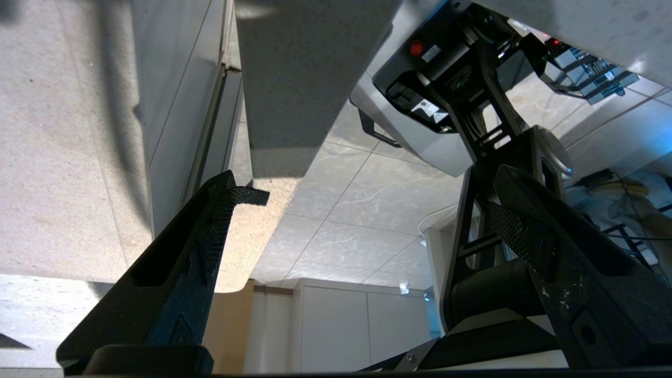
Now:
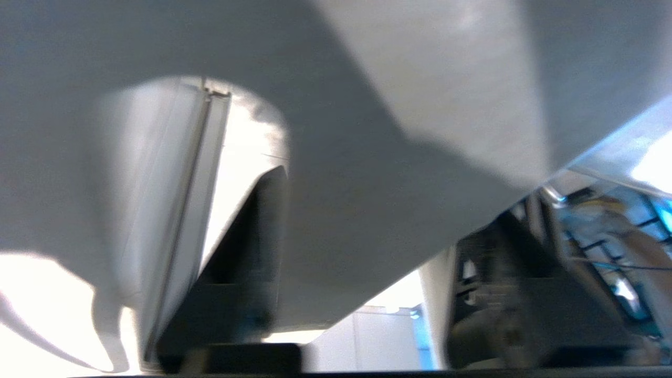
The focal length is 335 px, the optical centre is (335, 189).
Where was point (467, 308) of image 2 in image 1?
[467, 270]
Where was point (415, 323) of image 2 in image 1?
[427, 305]
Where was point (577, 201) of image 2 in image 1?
[595, 183]
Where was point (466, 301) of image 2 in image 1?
[467, 264]
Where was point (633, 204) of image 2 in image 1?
[657, 187]
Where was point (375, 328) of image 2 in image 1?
[387, 308]
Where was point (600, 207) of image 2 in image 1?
[621, 190]
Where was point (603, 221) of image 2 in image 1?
[624, 204]
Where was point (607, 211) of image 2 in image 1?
[629, 194]
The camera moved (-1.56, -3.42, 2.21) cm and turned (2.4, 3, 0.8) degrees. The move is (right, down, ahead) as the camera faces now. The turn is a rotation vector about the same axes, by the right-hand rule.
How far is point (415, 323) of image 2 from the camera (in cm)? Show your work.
Match in image 1: (427, 305)
Lens distortion: small
With the camera's turn undone = (427, 305) rotated by (-2.4, -3, -0.8) degrees = (411, 318)
Shift in y = 318 - 323 = -5 px, too small to triangulate
Estimated depth ~ 264.8 cm
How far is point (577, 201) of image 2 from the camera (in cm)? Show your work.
Match in image 1: (595, 183)
Lens distortion: small
With the camera's turn undone = (595, 183) rotated by (-2.4, -3, -0.8) degrees = (568, 194)
Shift in x = 568 - 577 = -9 px, too small to triangulate
Estimated depth ~ 150.1 cm
